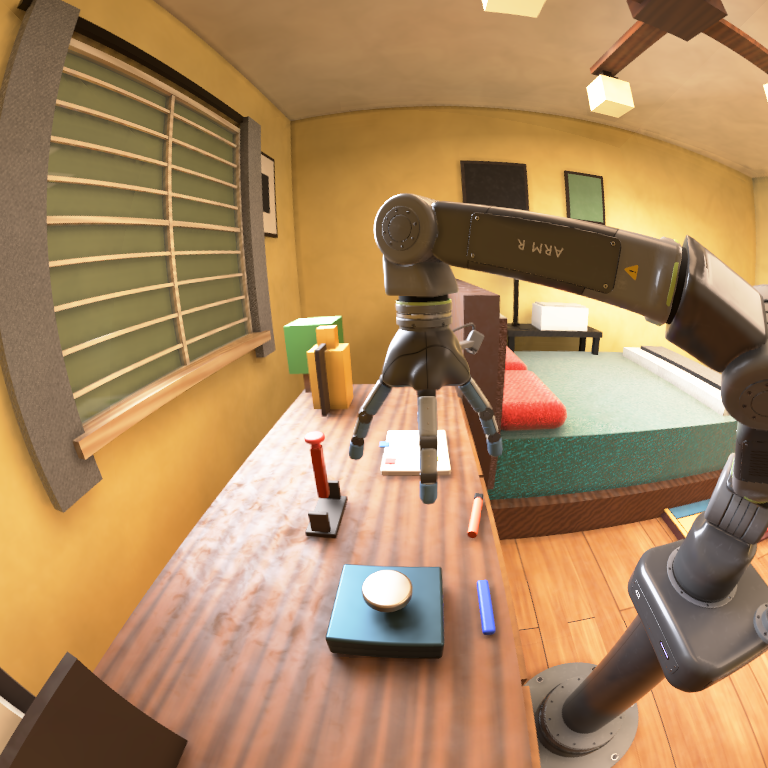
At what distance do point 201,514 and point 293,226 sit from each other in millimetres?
2545

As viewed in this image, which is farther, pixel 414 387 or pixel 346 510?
pixel 346 510

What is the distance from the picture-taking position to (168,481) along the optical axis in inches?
52.28

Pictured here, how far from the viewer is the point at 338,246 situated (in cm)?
298.7

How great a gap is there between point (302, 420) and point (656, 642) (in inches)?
42.40

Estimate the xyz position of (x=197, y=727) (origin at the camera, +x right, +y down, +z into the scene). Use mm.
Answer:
(-227, 418, 231)

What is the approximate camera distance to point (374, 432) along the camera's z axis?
0.99m

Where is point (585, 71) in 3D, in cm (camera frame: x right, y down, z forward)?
(143.8, -223.0, 147.1)

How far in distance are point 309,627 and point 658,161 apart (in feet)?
14.41

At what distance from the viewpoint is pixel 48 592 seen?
1.902 feet

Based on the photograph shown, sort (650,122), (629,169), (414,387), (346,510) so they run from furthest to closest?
(629,169), (650,122), (346,510), (414,387)

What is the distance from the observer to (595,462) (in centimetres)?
147.8

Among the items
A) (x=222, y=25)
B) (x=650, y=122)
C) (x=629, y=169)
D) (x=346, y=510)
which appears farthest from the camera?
(x=629, y=169)

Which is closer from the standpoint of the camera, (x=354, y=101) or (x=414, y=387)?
(x=414, y=387)

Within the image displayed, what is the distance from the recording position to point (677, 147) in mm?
2173

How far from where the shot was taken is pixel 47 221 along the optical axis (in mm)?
622

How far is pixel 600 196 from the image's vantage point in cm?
252.2

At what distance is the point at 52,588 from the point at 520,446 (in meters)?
1.92

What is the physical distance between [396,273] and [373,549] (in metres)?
0.46

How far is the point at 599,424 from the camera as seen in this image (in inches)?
59.73

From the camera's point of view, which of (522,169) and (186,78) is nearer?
(186,78)

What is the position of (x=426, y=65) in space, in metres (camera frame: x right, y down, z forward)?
(0.302, -2.265, 1.740)

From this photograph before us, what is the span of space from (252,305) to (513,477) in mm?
1822
